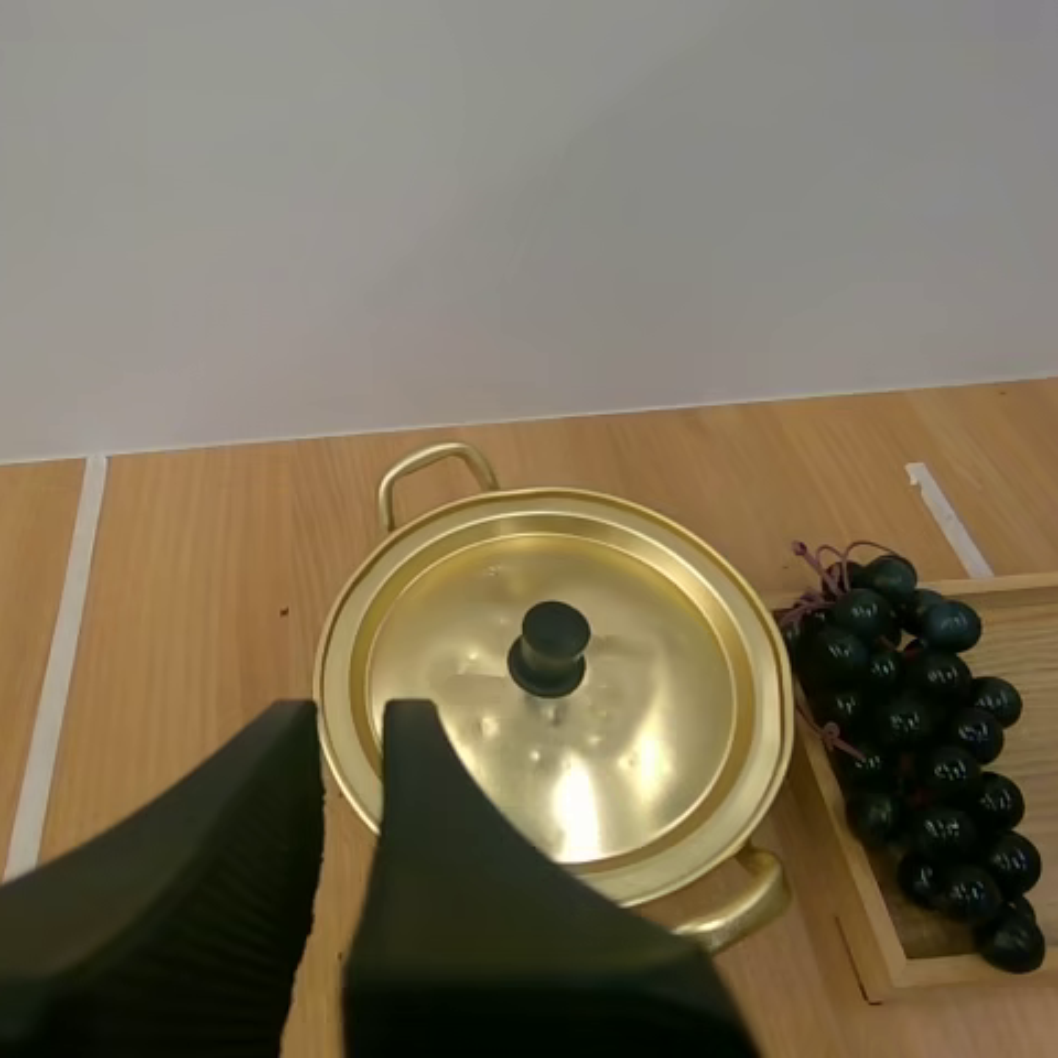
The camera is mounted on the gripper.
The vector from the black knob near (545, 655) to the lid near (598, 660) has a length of 3 centimetres.
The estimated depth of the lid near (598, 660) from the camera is 31 centimetres.
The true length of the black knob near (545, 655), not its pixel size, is 3 centimetres.
